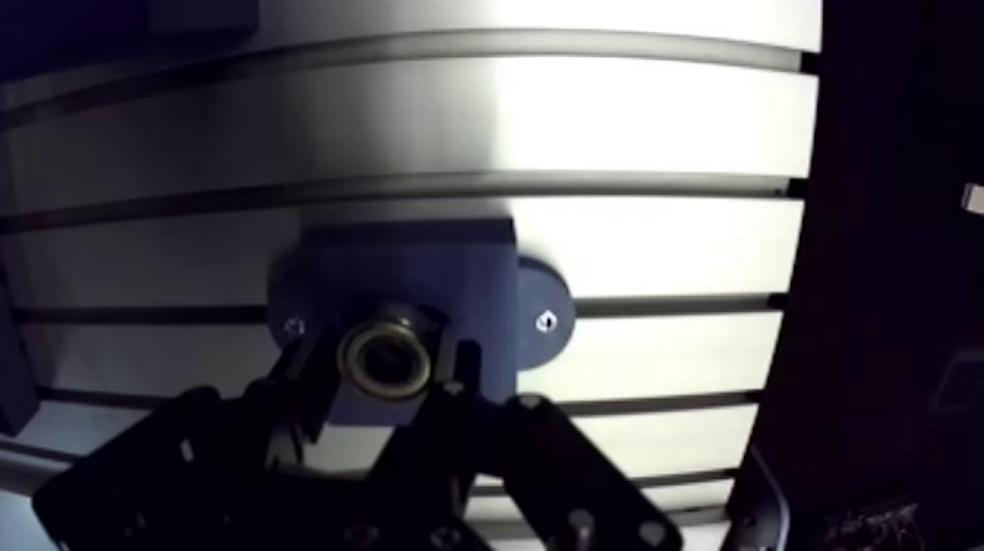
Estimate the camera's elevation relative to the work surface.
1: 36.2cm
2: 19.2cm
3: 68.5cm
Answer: 2: 19.2cm
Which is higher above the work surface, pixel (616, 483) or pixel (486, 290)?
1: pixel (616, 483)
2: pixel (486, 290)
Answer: 1: pixel (616, 483)
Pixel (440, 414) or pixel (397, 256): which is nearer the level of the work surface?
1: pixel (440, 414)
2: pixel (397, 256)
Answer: 2: pixel (397, 256)
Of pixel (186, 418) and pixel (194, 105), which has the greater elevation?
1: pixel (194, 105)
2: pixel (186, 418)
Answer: 2: pixel (186, 418)
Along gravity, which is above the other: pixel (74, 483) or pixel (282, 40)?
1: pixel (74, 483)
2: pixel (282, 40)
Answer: 1: pixel (74, 483)
